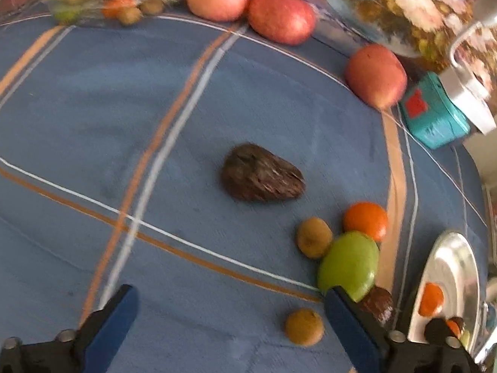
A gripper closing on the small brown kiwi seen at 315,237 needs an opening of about 1 in.
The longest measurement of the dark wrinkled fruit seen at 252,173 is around 2 in.
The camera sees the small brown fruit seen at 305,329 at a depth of 5 in.
